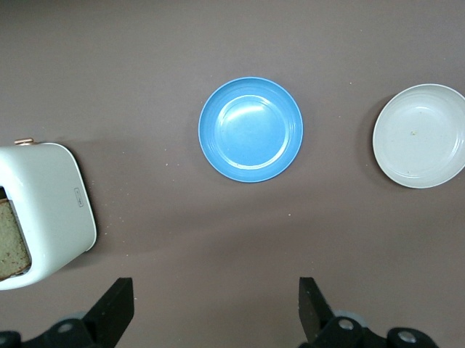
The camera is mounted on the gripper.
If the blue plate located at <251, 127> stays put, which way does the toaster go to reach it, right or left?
right
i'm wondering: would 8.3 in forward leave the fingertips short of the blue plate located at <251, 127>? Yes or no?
yes
